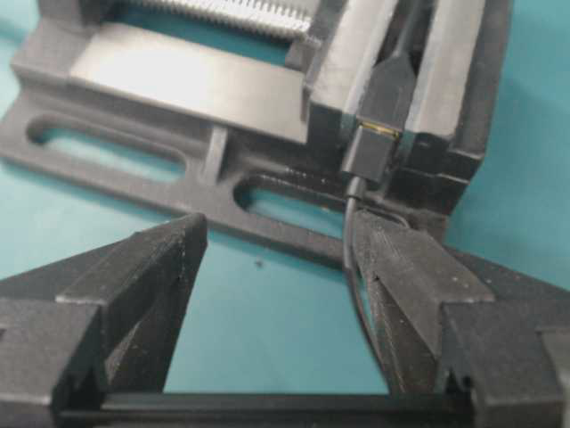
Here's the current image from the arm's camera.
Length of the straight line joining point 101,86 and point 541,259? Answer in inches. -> roughly 7.6 inches
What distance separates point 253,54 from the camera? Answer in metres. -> roughly 0.286 metres
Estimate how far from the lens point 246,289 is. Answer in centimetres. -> roughly 22.2 centimetres
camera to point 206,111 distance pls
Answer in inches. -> roughly 8.9 inches
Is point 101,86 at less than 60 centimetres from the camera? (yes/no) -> yes
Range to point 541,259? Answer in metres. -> roughly 0.241 metres
